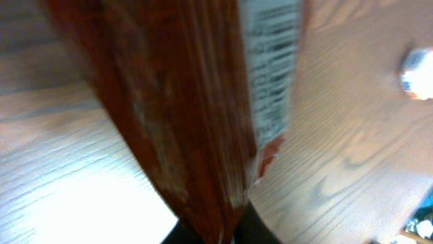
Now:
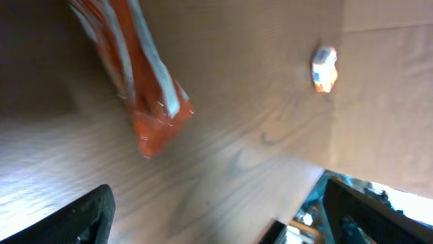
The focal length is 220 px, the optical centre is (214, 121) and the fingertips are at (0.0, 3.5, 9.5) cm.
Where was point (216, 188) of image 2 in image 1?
[303, 216]
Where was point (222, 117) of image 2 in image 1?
[301, 154]
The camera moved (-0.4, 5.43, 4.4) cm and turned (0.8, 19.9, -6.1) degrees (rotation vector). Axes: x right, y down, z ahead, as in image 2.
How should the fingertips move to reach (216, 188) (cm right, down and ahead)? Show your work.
In image 1: (303, 216)
Lens distortion: small
Without the rotation = (303, 216) rotated by (-0.8, -19.9, 6.1) degrees = (213, 218)
Parallax in y = 218 - 188 = 30 px
Pixels from centre = 218 - 121 = 97 px
Depth = (focal length * move down - pixels from centre * move ahead) / parallax = (220 * 5.43 - 97 * 4.4) / 30 = (1194.6 - 426.8) / 30 = 767.8 / 30 = 25.6 cm
Right of the camera = (x - centre x) * depth / focal length = (216 - 214) * 25.6 / 220 = 0.2 cm
Down from the camera = (y - centre y) * depth / focal length = (188 - 121) * 25.6 / 220 = 7.8 cm
From the fingertips = (right, down, depth) - fingertips = (0.2, 7.8, 25.6) - (0.0, 3.5, 9.5) = (0.2, 4.3, 16.1) cm
Between the fingers? no
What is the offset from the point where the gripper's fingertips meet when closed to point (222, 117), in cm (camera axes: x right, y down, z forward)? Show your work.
In image 1: (301, 154)
Lens distortion: small
Without the rotation = (301, 154) rotated by (-0.8, -19.9, 6.1) degrees = (217, 159)
Parallax in y = 159 - 117 = 42 px
Pixels from centre = 159 - 121 = 38 px
Depth = (focal length * move down - pixels from centre * move ahead) / parallax = (220 * 5.43 - 38 * 4.4) / 42 = (1194.6 - 167.2) / 42 = 1027.4 / 42 = 24.5 cm
Right of the camera = (x - centre x) * depth / focal length = (222 - 214) * 24.5 / 220 = 0.9 cm
Down from the camera = (y - centre y) * depth / focal length = (117 - 121) * 24.5 / 220 = -0.4 cm
From the fingertips = (right, down, depth) - fingertips = (0.9, -0.4, 24.5) - (0.0, 3.5, 9.5) = (0.9, -3.9, 15.0) cm
Between the fingers? no
